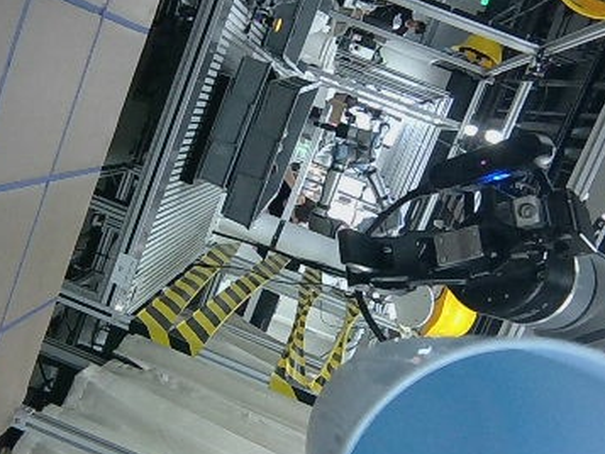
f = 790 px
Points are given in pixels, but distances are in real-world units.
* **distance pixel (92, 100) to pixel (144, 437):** 55.0 inches
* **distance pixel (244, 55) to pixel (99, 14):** 44.8 inches
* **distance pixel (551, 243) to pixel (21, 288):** 35.0 inches
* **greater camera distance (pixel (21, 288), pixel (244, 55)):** pixel (244, 55)
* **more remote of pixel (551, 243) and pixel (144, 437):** pixel (144, 437)
